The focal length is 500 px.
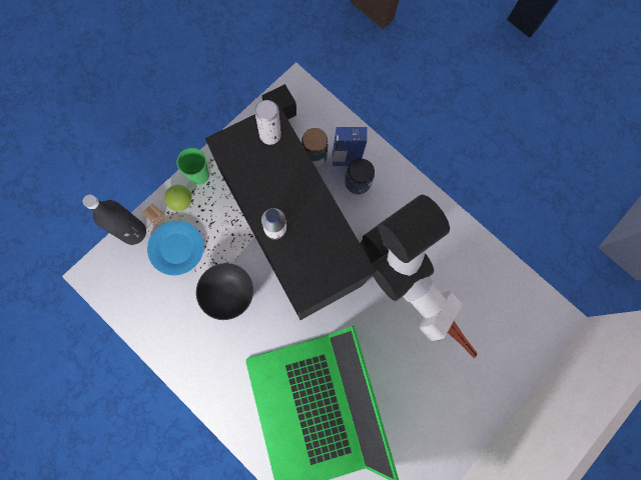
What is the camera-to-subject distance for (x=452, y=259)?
4.760ft

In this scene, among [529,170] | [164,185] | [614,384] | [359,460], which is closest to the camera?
[614,384]

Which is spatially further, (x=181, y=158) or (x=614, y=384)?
(x=181, y=158)

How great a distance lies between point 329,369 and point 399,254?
17.27 inches

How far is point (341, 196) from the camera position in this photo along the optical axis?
1481mm

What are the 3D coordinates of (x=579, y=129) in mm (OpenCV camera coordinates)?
(1237, -529, 2381)

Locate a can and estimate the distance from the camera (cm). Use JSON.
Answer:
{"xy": [267, 121], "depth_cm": 110.6}

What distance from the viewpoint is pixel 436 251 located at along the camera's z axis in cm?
145.4

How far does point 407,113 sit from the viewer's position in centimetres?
236.8

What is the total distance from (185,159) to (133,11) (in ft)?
4.793

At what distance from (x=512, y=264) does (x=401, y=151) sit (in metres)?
1.013

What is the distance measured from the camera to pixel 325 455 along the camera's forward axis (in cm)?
130.9

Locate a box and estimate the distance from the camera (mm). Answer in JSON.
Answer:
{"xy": [349, 145], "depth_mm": 1353}

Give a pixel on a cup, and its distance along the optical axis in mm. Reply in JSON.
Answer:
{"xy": [193, 165], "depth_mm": 1460}

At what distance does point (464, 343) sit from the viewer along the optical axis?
49.47 inches

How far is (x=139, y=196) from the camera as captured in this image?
2231 mm

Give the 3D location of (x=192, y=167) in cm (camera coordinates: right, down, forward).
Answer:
(-37.5, -21.3, 146.5)

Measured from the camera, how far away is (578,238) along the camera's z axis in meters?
2.260

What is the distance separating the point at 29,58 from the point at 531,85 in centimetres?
240.7

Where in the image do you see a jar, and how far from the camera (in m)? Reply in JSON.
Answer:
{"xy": [315, 145], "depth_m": 1.385}

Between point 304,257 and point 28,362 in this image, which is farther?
point 28,362
